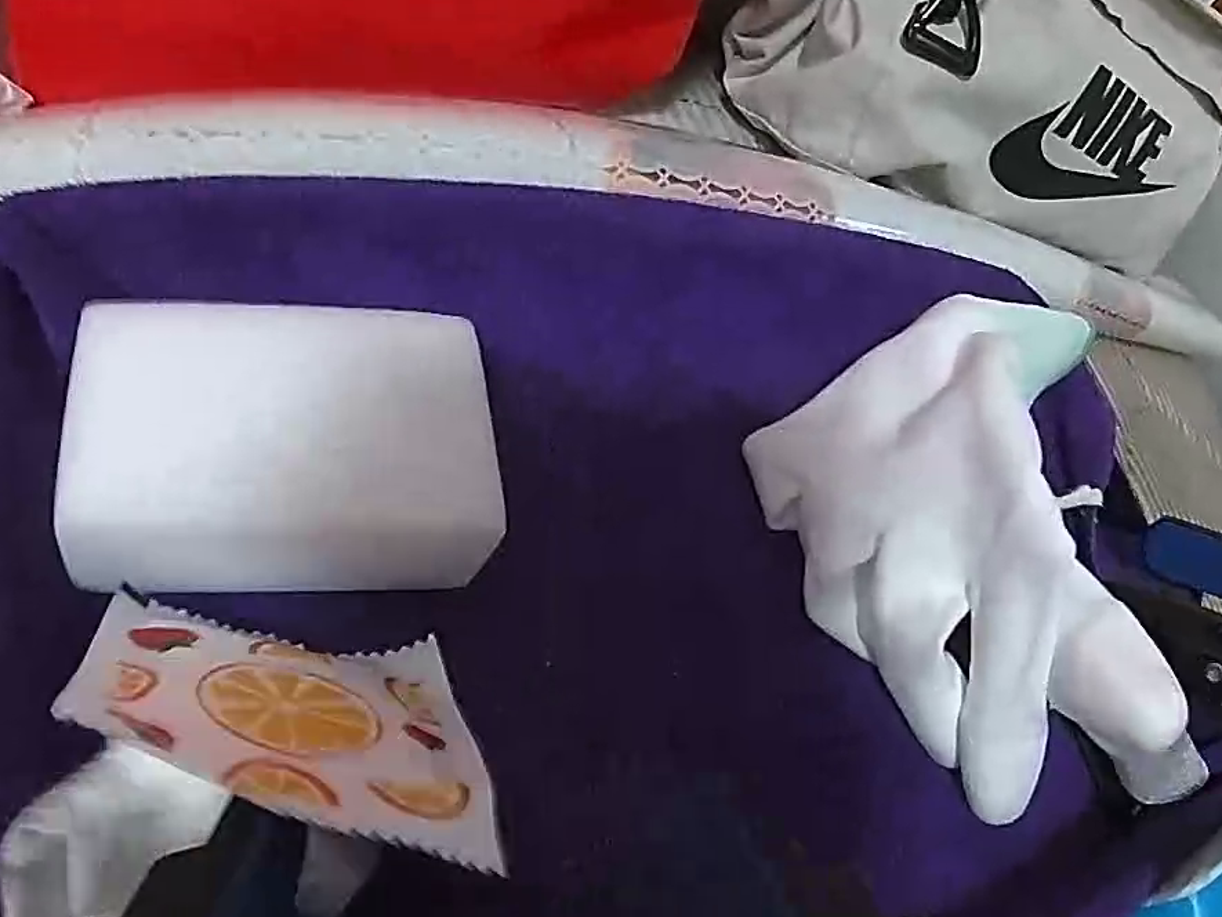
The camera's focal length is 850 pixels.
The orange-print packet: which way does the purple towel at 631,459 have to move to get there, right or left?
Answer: Left.
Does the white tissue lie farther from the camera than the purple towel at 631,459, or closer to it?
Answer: Closer.
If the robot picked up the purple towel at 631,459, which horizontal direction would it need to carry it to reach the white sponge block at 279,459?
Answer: Left.
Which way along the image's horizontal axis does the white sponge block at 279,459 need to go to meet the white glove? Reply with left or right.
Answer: Right.
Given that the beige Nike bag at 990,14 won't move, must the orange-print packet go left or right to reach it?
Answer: Right.
